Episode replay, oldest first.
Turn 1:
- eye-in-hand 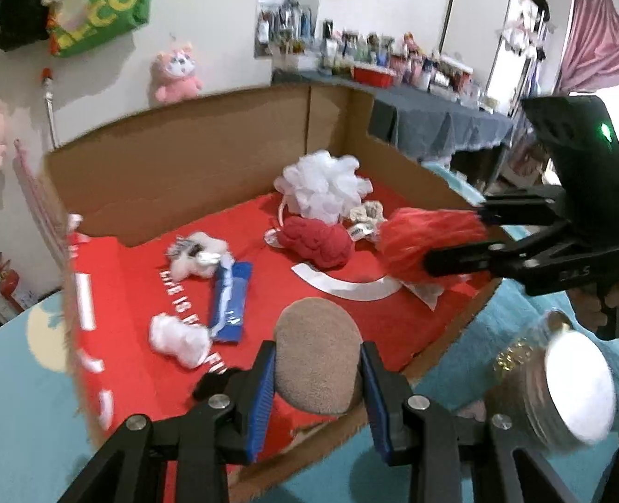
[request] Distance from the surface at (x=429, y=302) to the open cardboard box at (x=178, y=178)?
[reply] The distance is about 27.4 centimeters.
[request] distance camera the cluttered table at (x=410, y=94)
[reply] About 93.3 centimeters from the camera.
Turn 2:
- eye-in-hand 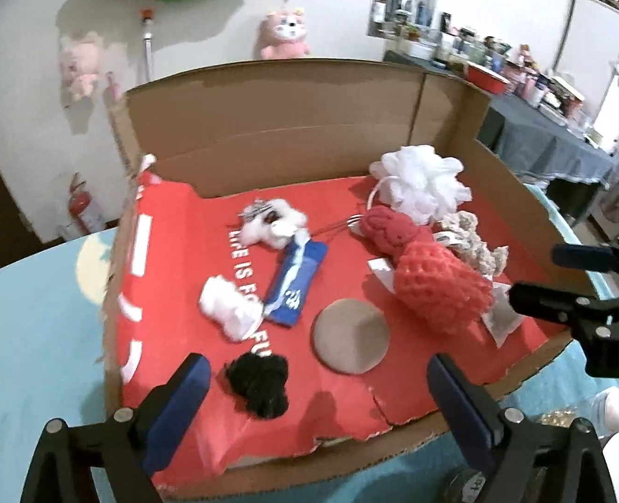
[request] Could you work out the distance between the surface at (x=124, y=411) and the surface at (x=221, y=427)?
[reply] approx 10.4 centimeters
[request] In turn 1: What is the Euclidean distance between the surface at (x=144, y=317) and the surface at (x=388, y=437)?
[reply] ~21.4 centimeters
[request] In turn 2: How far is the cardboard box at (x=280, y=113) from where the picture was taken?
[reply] About 24.0 centimeters.
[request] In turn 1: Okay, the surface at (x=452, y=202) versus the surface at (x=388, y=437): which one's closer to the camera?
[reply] Looks like the surface at (x=388, y=437).
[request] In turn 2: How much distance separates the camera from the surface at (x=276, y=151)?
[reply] 27.1 centimeters.
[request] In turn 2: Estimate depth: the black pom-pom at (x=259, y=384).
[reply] Maybe 14.1 centimeters.
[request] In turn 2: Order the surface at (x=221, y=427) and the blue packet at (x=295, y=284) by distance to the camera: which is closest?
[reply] The surface at (x=221, y=427), it seems.
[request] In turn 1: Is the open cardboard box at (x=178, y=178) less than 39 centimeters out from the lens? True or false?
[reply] True.
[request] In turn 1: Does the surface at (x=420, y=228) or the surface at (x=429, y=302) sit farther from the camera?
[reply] The more distant is the surface at (x=429, y=302).
